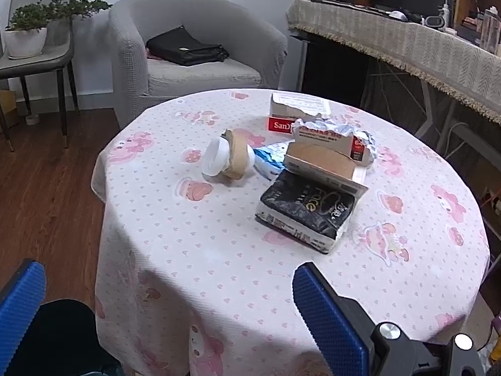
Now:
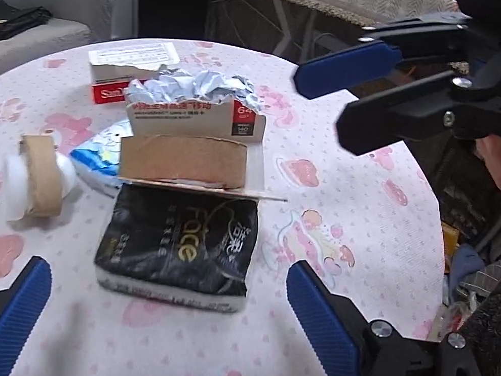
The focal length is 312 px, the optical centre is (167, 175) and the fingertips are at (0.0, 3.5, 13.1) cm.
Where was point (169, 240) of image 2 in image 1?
[302, 199]
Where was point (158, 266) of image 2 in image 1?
[293, 208]
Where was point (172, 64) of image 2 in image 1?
[325, 115]
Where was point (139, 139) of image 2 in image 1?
[299, 144]
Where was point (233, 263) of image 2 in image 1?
[333, 220]
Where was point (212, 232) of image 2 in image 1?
[325, 203]
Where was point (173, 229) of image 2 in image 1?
[306, 196]
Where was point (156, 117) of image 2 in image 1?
[310, 137]
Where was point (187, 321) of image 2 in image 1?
[299, 249]
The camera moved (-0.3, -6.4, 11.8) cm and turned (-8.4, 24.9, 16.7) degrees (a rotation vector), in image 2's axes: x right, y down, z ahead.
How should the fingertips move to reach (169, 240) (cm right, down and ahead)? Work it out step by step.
Match in image 1: (302, 199)
Lens distortion: small
With the camera's turn undone = (302, 199) rotated by (8.4, -24.9, -16.7) degrees = (155, 135)
Parallax in y = 135 - 240 = -105 px
Pixels from centre = 135 - 175 = -40 px
Depth = (focal length * move down - pixels from centre * move ahead) / parallax = (312 * (-6.4) - (-40) * 11.8) / (-105) = (-1996.8 - (-472)) / (-105) = -1524.8 / (-105) = 14.5 cm
Right of the camera = (x - centre x) * depth / focal length = (169 - 167) * 14.5 / 312 = 0.1 cm
Down from the camera = (y - centre y) * depth / focal length = (240 - 175) * 14.5 / 312 = 3.0 cm
Offset = (right, down, depth) - fingertips = (0.1, 3.0, 14.5) - (0.0, 3.5, 13.1) = (0.1, -0.5, 1.4) cm
Between the fingers? no
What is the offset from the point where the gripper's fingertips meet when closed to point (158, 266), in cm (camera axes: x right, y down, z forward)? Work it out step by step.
Match in image 1: (293, 208)
Lens distortion: small
With the camera's turn undone = (293, 208) rotated by (8.4, -24.9, -16.7) degrees = (150, 145)
Parallax in y = 145 - 266 = -121 px
Pixels from centre = 145 - 175 = -30 px
Depth = (focal length * move down - pixels from centre * move ahead) / parallax = (312 * (-6.4) - (-30) * 11.8) / (-121) = (-1996.8 - (-354)) / (-121) = -1642.8 / (-121) = 13.6 cm
Right of the camera = (x - centre x) * depth / focal length = (158 - 167) * 13.6 / 312 = -0.4 cm
Down from the camera = (y - centre y) * depth / focal length = (266 - 175) * 13.6 / 312 = 4.0 cm
Offset = (right, down, depth) - fingertips = (-0.4, 4.0, 13.6) - (0.0, 3.5, 13.1) = (-0.4, 0.5, 0.5) cm
Between the fingers? yes
